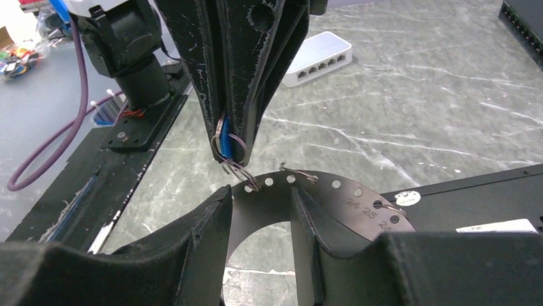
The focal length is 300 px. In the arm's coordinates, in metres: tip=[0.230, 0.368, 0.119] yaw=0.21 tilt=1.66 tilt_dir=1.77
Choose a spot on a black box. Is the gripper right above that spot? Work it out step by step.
Black box: at (531, 12)
Where the gripper would land: (263, 198)
Offset right in the image ≈ 0.309 m
Offset up in the image ≈ 0.291 m
Image right, in the arm's axes = (cos(yaw), sin(yaw)) = (cos(0.21), sin(0.21)) = (0.978, 0.208)
Image up, in the arm's axes = (-sin(yaw), cos(yaw)) = (-0.208, 0.978)
Move = offset right × image right + offset up × image up = 0.309 × (0.978, 0.208) + 0.291 × (-0.208, 0.978) = (0.242, 0.349) m
Target = tip + move = (0.230, 0.368) + (0.242, 0.349) = (0.472, 0.717) m
Length of the move = √(0.242² + 0.349²) = 0.425 m
Lined up (within 0.02 m)? 0.425 ≥ 0.02, so no
